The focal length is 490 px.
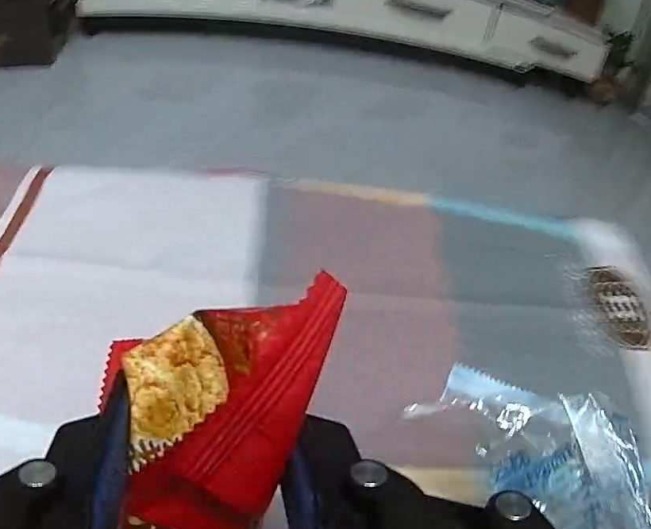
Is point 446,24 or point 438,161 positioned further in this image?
point 446,24

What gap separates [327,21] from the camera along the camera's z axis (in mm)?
1505

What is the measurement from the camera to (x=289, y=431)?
93mm

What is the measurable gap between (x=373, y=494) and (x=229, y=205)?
0.250 metres

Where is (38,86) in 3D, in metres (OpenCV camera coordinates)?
(-0.780, -0.515, 1.132)

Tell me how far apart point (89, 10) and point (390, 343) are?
1.580 meters

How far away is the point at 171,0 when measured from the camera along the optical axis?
1354 mm

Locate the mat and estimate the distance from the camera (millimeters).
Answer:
(141, 268), 253 millimeters

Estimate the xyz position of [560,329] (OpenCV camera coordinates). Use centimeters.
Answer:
(16.0, 4.2, 29.9)

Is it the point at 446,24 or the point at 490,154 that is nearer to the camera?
the point at 490,154

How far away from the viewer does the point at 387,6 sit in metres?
1.495

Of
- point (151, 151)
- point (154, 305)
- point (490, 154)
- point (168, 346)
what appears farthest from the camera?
point (490, 154)

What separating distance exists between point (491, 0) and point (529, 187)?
0.768m

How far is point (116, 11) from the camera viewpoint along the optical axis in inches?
52.75

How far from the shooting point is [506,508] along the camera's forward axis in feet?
0.238

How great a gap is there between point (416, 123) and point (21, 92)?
1.121 meters

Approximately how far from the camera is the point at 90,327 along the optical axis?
0.220 metres

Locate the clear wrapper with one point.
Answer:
[562, 450]

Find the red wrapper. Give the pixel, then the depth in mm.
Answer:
(244, 387), 93 mm

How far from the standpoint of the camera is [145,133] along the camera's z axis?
105.3 centimetres
